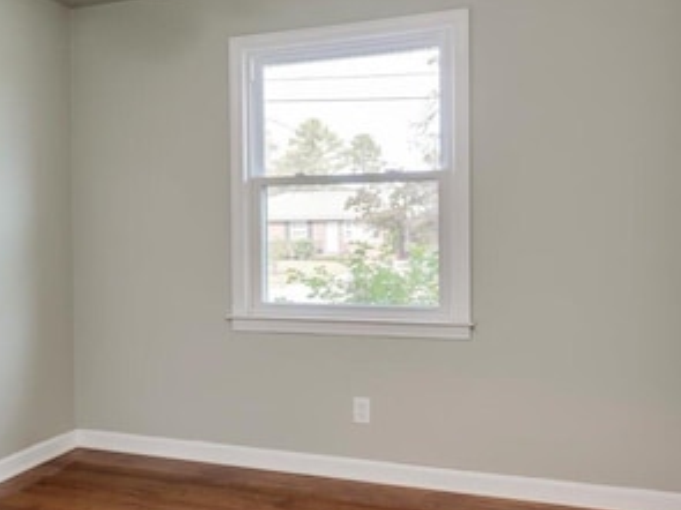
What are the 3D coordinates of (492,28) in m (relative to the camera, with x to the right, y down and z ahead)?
(0.66, -1.00, 3.01)

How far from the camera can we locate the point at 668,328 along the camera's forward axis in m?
2.90

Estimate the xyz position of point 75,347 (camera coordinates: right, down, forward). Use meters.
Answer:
(-1.49, 0.51, 3.74)

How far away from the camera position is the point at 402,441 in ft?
10.7

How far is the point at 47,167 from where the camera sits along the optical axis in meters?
3.53

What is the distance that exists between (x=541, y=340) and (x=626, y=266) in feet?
1.54

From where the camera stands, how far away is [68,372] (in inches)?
146

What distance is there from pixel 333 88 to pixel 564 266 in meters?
1.35

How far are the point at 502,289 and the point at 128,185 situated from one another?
201 cm

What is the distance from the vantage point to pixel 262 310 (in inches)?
135

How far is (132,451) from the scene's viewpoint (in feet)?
12.0

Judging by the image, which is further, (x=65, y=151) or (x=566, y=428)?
(x=65, y=151)

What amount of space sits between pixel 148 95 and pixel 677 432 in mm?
2934

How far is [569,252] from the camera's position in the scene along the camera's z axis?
2990mm

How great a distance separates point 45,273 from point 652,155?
297 cm

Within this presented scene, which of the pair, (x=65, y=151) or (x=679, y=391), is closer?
(x=679, y=391)

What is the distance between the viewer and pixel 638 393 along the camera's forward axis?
2950 mm

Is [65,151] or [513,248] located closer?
[513,248]

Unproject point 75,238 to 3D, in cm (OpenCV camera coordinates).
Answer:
(-150, -9, 372)

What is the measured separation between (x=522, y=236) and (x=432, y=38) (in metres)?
0.99

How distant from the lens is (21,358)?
3382 mm
